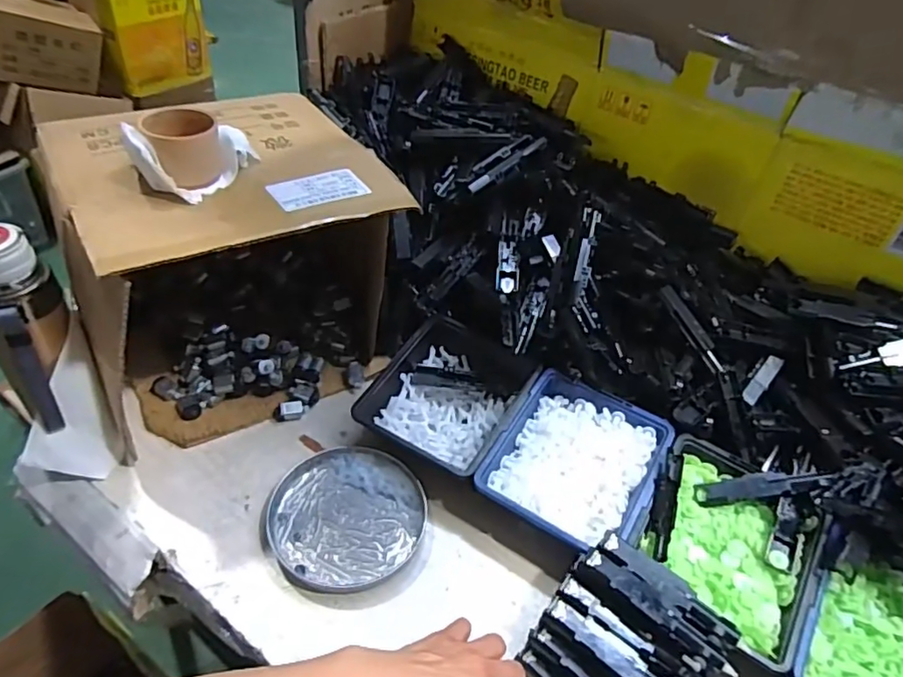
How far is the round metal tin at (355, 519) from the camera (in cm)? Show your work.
Edge pixels: (261, 519), (427, 519)
Actual span ≈ 15.9 cm
Apparent span = 427 − 261 = 166 px
Focal length ≈ 580 px
Distance from the camera = focal length × actual span / apparent span = 580 × 15.9 / 166 = 55.6 cm
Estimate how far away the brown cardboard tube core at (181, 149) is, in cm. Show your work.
Edge pixels: (139, 130), (218, 130)
Actual span ≈ 7.0 cm
Apparent span = 218 − 139 = 79 px
Distance from the camera = focal length × actual span / apparent span = 580 × 7.0 / 79 = 51.4 cm
